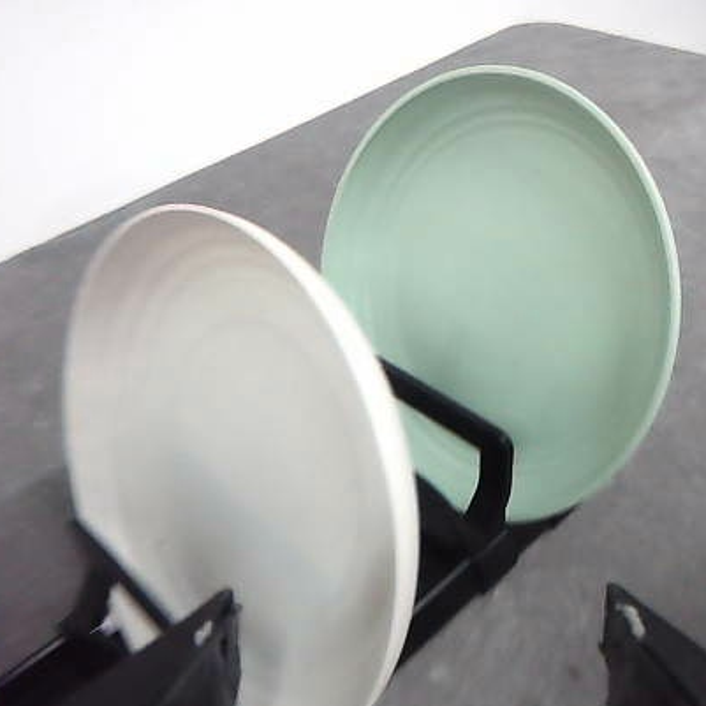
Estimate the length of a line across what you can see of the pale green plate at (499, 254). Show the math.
Physical span ~ 19.0 cm
Edge pixels: (393, 108), (648, 427)
Apparent span = sqrt((648 - 393)**2 + (427 - 108)**2) = 408 px
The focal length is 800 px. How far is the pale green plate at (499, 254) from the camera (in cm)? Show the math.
Depth = focal length * physical span / apparent span = 800 * 19.0 / 408 = 37.3 cm
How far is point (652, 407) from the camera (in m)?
0.322
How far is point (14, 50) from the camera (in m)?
0.559
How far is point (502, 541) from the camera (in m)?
0.373
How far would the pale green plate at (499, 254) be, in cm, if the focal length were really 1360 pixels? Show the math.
Depth = focal length * physical span / apparent span = 1360 * 19.0 / 408 = 63.3 cm
